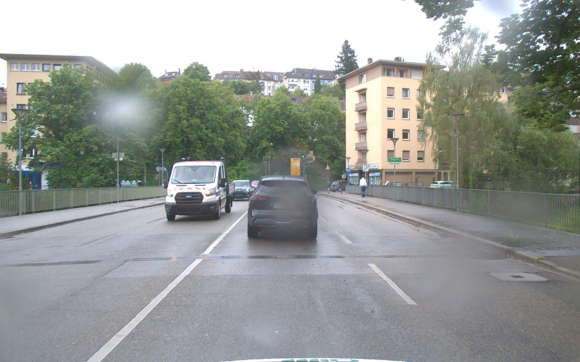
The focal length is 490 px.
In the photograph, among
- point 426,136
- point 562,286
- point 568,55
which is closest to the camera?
point 562,286

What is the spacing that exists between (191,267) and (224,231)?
5.67m

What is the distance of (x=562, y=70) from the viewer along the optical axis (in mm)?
14581

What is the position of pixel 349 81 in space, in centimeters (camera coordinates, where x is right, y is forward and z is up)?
(878, 7795, 1467)

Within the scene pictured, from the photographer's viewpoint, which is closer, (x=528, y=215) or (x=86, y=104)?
(x=528, y=215)

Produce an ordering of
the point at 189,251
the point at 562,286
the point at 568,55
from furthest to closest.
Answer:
the point at 568,55, the point at 189,251, the point at 562,286

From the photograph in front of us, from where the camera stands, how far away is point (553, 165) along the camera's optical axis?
57.4 meters

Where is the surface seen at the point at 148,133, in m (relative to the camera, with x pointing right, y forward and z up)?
(-19.90, 66.29, 5.83)

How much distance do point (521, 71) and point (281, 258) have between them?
10.3 metres

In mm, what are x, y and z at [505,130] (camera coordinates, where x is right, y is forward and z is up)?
(24907, 57674, 5336)

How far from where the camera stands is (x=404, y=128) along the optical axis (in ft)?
230

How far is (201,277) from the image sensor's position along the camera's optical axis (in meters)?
7.80

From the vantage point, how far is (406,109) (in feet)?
231

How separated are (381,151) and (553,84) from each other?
177 ft

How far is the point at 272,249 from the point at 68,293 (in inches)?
192

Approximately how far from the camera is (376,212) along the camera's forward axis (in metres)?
23.5

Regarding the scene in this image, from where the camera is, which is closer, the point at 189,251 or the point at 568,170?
the point at 189,251

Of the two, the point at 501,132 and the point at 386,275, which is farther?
the point at 501,132

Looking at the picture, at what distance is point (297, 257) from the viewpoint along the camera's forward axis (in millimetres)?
9801

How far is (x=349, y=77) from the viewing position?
77797mm

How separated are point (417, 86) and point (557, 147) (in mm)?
20702

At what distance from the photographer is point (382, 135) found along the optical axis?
6871 cm

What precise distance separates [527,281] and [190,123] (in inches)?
2437
